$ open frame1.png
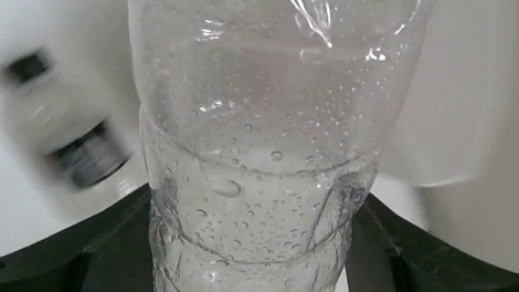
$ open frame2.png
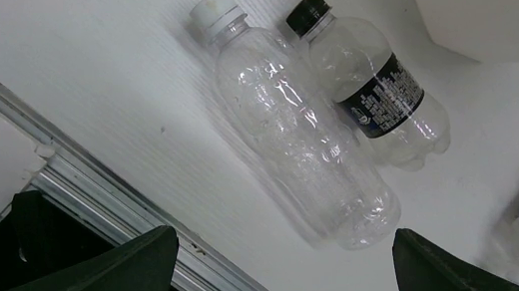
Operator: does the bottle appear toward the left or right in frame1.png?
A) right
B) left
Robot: B) left
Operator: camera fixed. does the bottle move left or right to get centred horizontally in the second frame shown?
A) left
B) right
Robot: A) left
